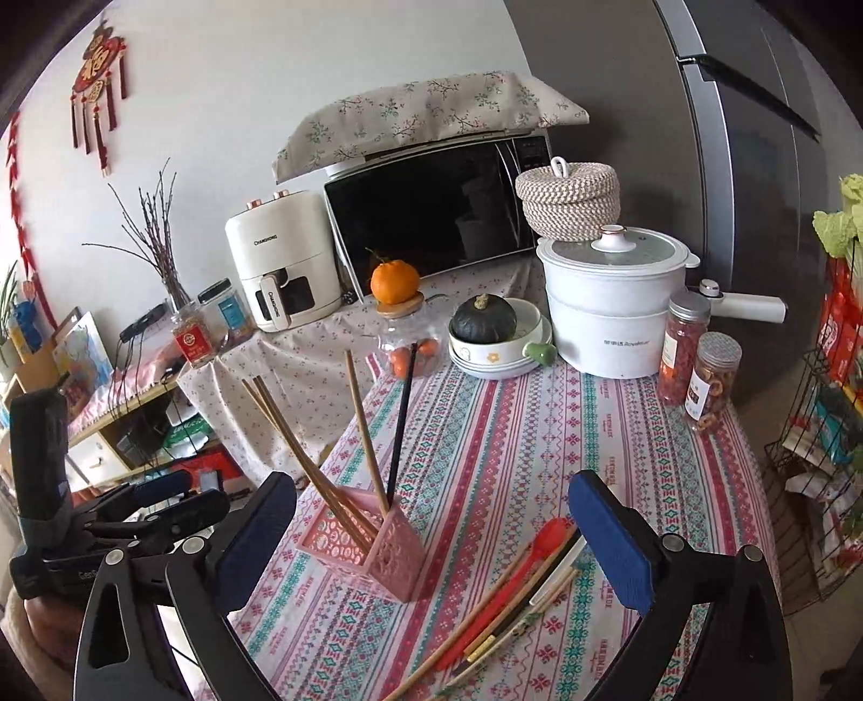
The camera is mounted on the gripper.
depth at the red spoon ... 256 millimeters
true width of the green squash ... 101 millimeters
distant one of the white pot, the pink lattice utensil holder ... The white pot
the green squash depth value ... 476 millimeters
point-to-point distance the red spoon at pixel (516, 583)–the green squash at pixel (485, 329) ... 340 millimeters
